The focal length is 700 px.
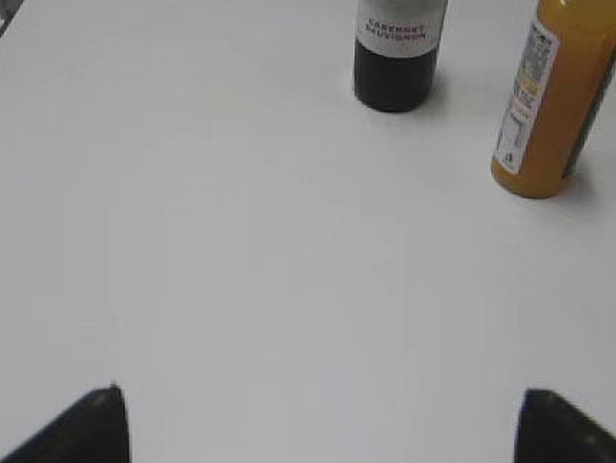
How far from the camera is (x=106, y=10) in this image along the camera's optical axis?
0.646 metres

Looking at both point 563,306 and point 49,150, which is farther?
point 49,150

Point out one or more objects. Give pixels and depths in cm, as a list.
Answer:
- NFC orange juice [563, 72]: 40.6 cm
- dark wine bottle [409, 15]: 48.0 cm

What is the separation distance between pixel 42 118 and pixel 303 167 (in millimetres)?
209

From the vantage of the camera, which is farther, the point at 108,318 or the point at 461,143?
the point at 461,143

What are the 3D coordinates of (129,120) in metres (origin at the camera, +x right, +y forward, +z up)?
(-0.136, 0.542, 0.085)

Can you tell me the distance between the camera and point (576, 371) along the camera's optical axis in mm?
386

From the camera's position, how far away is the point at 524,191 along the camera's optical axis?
0.472 meters

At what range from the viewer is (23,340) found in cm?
40.8

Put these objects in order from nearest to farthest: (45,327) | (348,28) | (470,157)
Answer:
1. (45,327)
2. (470,157)
3. (348,28)

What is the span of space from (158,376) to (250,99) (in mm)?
248

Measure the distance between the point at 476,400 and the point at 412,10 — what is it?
26.0 centimetres

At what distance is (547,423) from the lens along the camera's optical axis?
0.104 m

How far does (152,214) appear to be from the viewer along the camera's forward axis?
0.473 meters

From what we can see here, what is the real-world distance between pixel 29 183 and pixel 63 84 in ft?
0.378

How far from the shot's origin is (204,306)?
0.421 m

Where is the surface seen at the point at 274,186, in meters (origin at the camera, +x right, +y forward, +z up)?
(-0.023, 0.489, 0.031)

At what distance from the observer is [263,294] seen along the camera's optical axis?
16.80 inches
